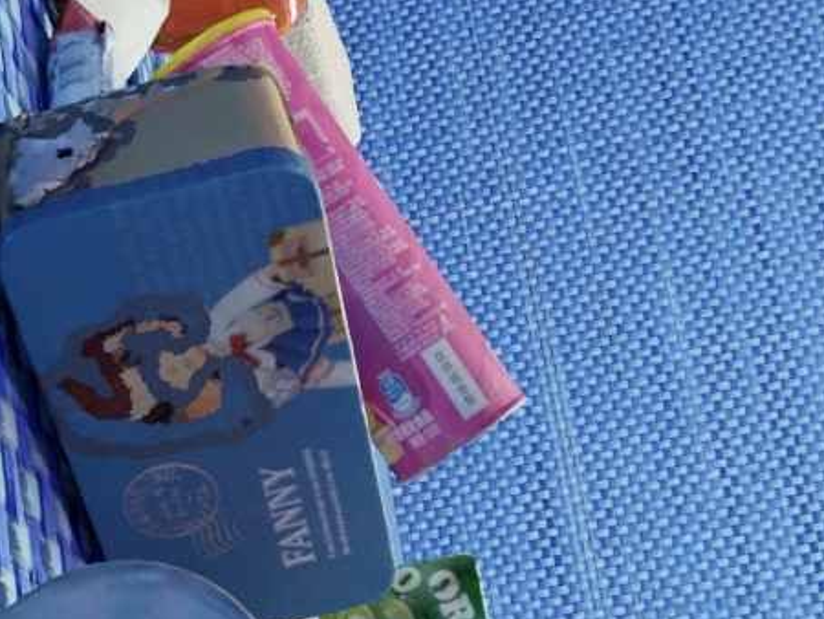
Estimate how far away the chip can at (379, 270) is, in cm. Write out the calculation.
Opposite edges: (197, 36), (469, 443)
Real size across the view ≈ 21.8 cm
Size in the image = √((469 - 197)² + (443 - 36)²) = 490 px
Focal length ≈ 1680 px
Depth = focal length · real size / size in the image = 1680 · 21.8 / 490 = 74.7 cm
